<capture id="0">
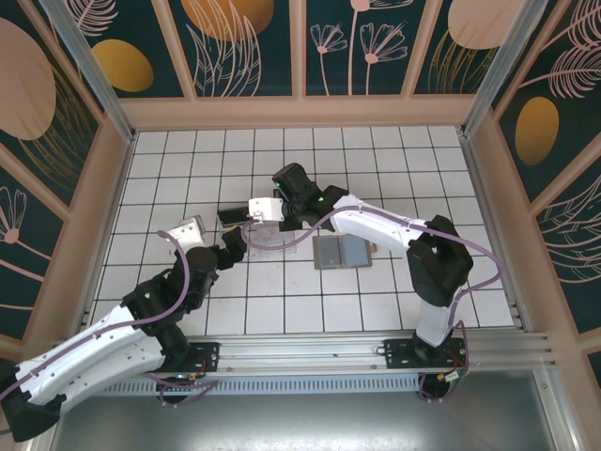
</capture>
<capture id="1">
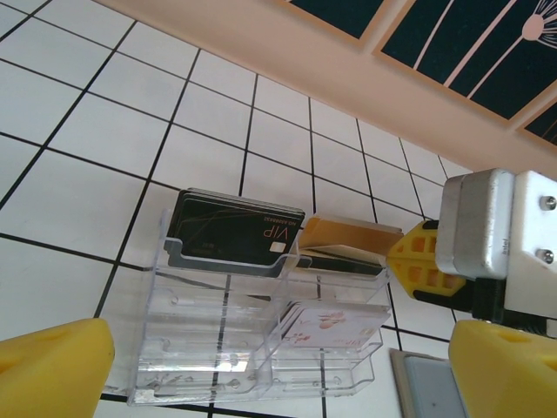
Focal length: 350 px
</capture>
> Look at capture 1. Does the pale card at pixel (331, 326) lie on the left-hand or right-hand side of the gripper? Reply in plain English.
Compared with the jaws, the pale card at pixel (331, 326) is off to the right.
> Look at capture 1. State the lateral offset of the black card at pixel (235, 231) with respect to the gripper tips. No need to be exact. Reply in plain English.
The left/right displacement of the black card at pixel (235, 231) relative to the tool tip is 0.03 m left.
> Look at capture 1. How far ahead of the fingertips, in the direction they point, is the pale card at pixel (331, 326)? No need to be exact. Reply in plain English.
Along the tool axis, the pale card at pixel (331, 326) sits beyond the tool tip by 0.14 m.
